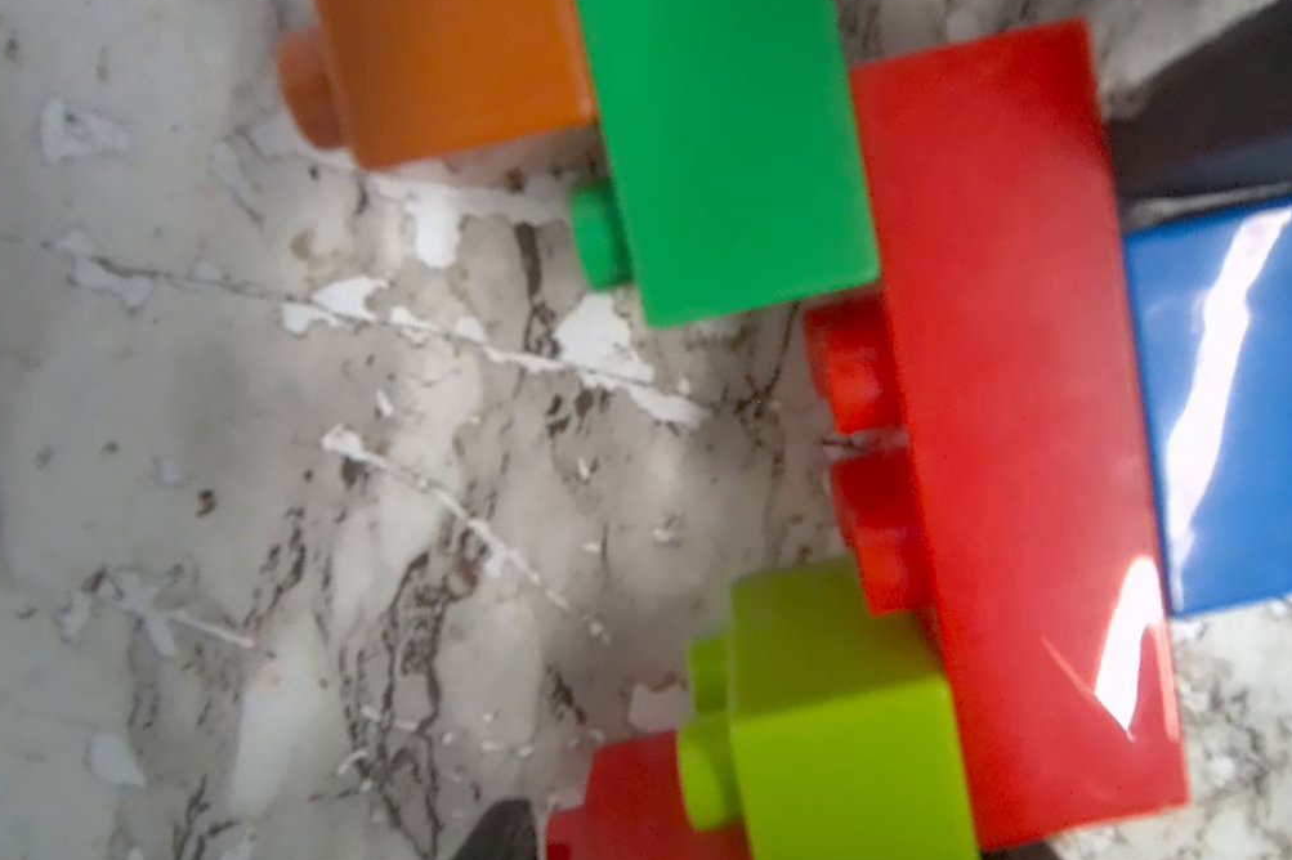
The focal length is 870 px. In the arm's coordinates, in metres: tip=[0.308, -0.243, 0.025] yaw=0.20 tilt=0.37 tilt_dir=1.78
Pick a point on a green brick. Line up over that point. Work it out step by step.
Green brick: pixel (828, 752)
Going straight down, the gripper lands at: (742, 837)
Offset right in the image ≈ 0.007 m
Offset up in the image ≈ 0.021 m
Image right, in the arm's axes = (cos(yaw), sin(yaw)) = (cos(0.20), sin(0.20)) = (0.980, 0.199)
Image up, in the arm's axes = (-sin(yaw), cos(yaw)) = (-0.199, 0.980)
Move = offset right × image right + offset up × image up = 0.007 × (0.980, 0.199) + 0.021 × (-0.199, 0.980) = (0.003, 0.022) m
New position = tip + move = (0.308, -0.243) + (0.003, 0.022) = (0.311, -0.221) m
Distance to move = √(0.003² + 0.022²) = 0.022 m
Lined up before moving (within 0.02 m)? 0.022 ≥ 0.02, so no
